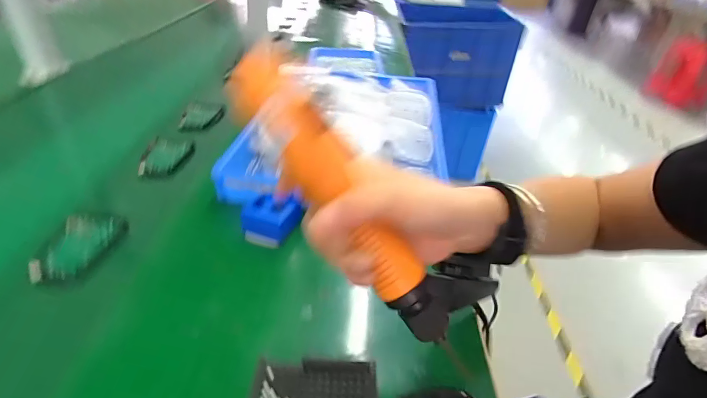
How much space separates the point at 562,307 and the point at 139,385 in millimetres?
1265

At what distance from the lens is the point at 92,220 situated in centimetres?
43.3

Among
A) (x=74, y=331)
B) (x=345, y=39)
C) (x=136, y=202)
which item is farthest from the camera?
(x=345, y=39)

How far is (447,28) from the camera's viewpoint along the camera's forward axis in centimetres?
162.1

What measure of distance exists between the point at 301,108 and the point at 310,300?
21.1cm

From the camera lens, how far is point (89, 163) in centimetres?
91.2

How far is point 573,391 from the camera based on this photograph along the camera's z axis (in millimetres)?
1166

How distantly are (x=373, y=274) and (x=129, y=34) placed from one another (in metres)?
1.768

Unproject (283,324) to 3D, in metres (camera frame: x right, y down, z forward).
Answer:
(-0.065, 0.115, 0.354)

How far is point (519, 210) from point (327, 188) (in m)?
0.164

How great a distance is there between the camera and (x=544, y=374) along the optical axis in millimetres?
1201

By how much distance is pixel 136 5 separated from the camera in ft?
5.003

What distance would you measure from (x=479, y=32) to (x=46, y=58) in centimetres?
152.8

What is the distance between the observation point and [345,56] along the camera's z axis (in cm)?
102.2

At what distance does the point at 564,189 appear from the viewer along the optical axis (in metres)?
0.376

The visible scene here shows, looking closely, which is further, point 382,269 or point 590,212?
point 590,212

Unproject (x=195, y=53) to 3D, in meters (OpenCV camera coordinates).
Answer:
(-0.574, -0.530, 1.402)

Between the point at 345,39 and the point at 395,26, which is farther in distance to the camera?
the point at 345,39

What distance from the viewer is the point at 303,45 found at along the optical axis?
119.8cm

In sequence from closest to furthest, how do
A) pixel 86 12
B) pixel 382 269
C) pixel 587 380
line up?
pixel 382 269 → pixel 587 380 → pixel 86 12

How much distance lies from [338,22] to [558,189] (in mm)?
1586

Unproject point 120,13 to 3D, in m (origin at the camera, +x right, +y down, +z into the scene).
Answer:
(-0.908, -0.724, 1.502)

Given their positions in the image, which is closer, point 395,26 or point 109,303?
point 109,303
